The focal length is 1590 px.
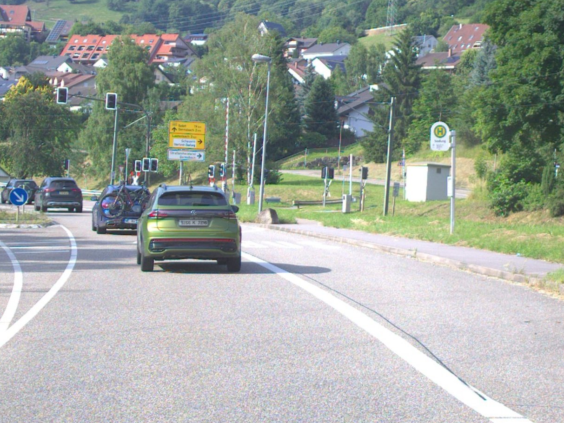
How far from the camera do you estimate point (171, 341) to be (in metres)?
15.6

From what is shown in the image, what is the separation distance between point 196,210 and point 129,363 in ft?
41.0

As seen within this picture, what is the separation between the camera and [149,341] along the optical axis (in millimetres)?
15571

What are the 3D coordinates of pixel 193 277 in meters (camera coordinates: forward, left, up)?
(25.70, 1.42, -1.06)

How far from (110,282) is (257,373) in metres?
11.2

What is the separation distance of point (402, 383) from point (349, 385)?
1.44ft

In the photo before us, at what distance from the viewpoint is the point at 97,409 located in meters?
10.8

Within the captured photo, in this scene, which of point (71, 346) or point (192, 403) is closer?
point (192, 403)

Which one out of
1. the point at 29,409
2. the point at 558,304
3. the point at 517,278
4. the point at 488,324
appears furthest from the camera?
the point at 517,278

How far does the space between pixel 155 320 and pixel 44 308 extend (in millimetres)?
1725

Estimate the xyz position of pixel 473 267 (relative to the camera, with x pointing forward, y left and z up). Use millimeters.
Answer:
(30155, -3611, -1043)

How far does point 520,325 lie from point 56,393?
25.2 ft

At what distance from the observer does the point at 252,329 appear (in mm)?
16857

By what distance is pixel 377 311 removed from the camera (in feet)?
63.3

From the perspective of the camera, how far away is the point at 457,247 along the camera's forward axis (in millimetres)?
36653

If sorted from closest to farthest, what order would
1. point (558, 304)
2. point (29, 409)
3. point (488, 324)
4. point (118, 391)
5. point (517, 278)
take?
1. point (29, 409)
2. point (118, 391)
3. point (488, 324)
4. point (558, 304)
5. point (517, 278)

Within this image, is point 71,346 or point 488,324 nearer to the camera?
point 71,346

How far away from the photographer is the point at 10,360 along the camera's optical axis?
45.7ft

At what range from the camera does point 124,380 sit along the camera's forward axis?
41.0 ft

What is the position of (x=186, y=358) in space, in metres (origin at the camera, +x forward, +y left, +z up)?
(14.23, 0.85, -1.30)

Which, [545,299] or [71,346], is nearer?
[71,346]

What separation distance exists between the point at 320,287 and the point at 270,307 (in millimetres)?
3882

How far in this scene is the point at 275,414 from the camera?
35.4ft
